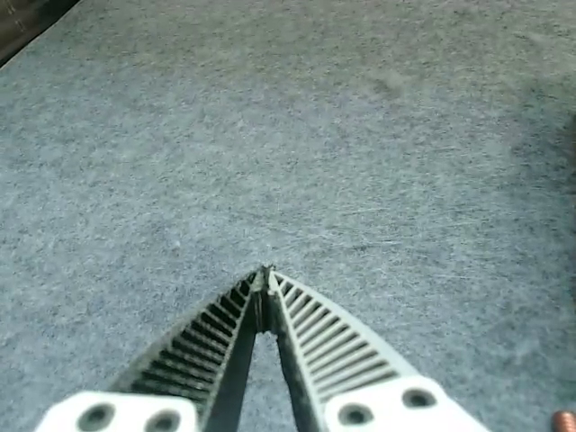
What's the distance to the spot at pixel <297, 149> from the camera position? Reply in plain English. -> 289 mm, roughly.
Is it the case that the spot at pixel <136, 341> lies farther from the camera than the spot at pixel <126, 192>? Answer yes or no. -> No.
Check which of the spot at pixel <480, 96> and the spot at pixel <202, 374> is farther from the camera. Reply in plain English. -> The spot at pixel <480, 96>, by depth.
